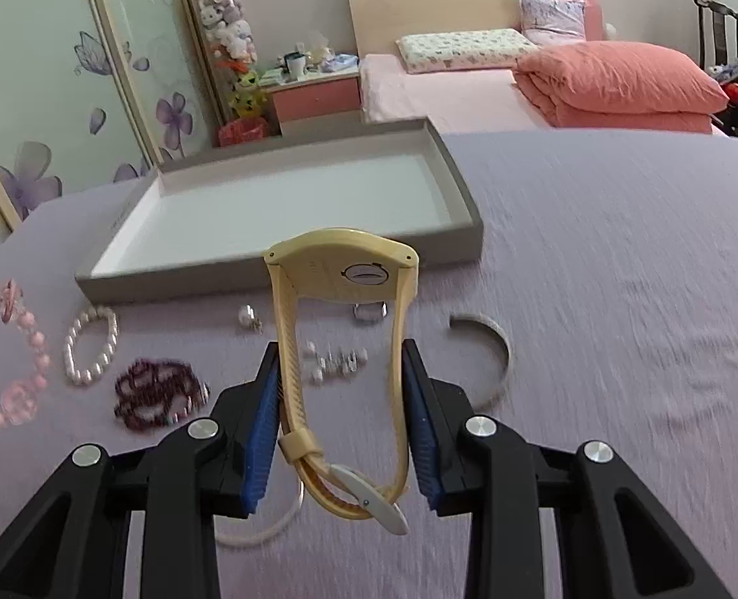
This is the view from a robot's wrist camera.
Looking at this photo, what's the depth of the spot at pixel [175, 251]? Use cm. Roughly 32.9 cm
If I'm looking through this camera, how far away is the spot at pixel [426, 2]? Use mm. Roughly 1634 mm
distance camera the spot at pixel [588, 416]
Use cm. Roughly 18.3 cm
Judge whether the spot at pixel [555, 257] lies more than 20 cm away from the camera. Yes
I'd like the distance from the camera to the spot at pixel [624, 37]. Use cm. Roughly 170.7 cm
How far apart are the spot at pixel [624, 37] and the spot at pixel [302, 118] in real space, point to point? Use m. Roughly 2.104 m
